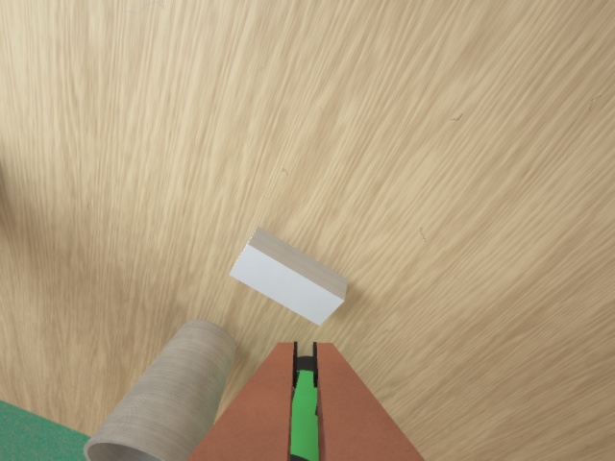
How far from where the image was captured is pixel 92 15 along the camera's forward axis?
19.4 cm

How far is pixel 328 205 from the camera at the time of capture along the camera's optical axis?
0.229 m

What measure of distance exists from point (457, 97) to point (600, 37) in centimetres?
6.0

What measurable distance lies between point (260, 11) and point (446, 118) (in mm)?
109

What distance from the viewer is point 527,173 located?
194 millimetres

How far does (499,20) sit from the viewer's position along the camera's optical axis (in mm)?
160

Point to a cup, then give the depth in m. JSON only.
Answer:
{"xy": [169, 400], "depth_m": 0.250}

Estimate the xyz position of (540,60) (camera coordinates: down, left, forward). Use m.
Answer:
(-0.079, -0.108, 0.165)

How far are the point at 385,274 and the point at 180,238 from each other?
15.5 centimetres

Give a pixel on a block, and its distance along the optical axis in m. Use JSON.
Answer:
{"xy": [289, 277], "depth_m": 0.240}

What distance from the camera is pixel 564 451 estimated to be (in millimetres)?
320

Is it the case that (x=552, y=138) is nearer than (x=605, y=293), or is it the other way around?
(x=552, y=138)

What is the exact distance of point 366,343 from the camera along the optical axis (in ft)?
0.962

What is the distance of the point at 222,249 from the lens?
0.268 m

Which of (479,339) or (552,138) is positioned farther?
(479,339)

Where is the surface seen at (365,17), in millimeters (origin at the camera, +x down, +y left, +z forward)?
(-101, -28, 170)

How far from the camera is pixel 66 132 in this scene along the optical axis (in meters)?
0.238

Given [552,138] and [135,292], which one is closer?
[552,138]

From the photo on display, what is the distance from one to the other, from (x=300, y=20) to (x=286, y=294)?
166 millimetres
